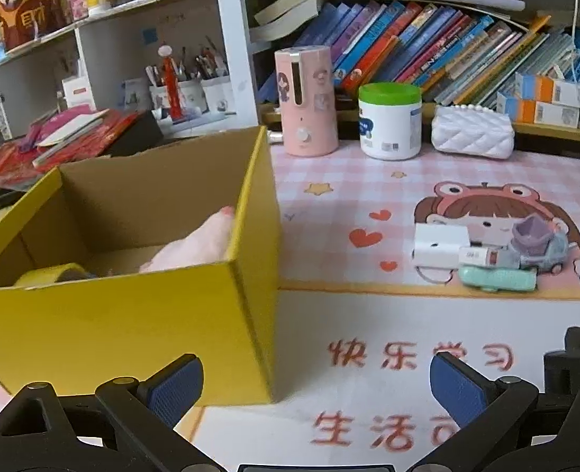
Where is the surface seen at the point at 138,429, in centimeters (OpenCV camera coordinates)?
(-3.2, 3.9, 7.1)

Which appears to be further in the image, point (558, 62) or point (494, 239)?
point (558, 62)

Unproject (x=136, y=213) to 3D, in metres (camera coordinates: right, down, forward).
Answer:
(-0.166, -0.026, 0.406)

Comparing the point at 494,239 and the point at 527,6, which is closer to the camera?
the point at 494,239

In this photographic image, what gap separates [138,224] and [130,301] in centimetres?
24.1

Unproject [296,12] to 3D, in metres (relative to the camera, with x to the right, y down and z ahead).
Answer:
(0.004, -0.380, 0.595)

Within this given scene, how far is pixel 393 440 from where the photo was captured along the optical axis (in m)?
0.211

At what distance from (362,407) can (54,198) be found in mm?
361

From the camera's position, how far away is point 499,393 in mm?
88

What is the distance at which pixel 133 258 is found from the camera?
1.359ft

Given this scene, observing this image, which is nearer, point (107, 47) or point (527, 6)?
point (527, 6)

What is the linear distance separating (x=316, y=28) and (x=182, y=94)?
0.383 m

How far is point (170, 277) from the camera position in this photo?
18.5cm

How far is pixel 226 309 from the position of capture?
0.646 feet

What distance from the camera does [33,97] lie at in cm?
99.2

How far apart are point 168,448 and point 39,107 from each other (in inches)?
51.56

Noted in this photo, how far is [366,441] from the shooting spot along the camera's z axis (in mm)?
214

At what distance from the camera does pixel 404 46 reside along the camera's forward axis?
61.4cm

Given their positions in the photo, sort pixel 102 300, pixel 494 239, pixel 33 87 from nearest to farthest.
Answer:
pixel 102 300 < pixel 494 239 < pixel 33 87

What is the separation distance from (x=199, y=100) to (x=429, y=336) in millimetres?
781

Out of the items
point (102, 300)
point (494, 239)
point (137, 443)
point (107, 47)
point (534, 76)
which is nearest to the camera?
point (137, 443)

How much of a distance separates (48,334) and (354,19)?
25.59 inches

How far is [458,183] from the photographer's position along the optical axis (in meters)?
0.480
